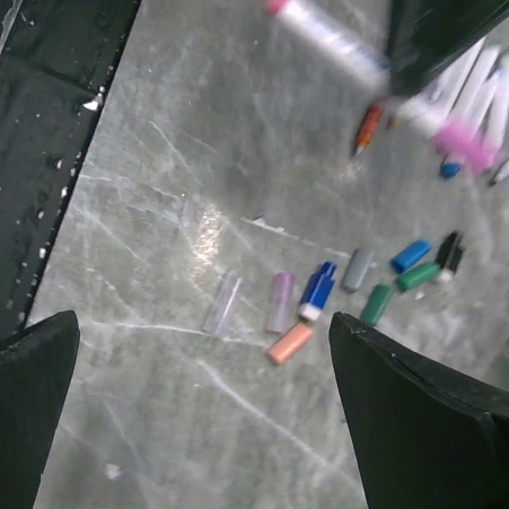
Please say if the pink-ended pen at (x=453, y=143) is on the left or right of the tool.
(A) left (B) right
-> B
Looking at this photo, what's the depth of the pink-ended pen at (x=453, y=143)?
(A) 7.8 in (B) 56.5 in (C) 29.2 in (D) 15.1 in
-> A
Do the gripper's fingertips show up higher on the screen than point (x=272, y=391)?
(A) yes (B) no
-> A
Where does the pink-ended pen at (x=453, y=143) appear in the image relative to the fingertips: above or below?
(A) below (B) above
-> B
